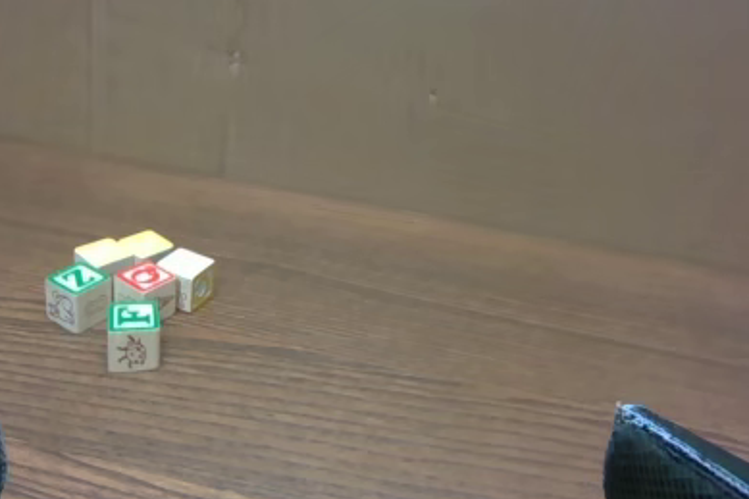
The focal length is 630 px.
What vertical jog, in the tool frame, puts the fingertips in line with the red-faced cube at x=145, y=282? down 14.2 centimeters
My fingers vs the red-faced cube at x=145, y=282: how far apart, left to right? left 10.4 centimeters
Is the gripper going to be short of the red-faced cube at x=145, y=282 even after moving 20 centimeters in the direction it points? yes
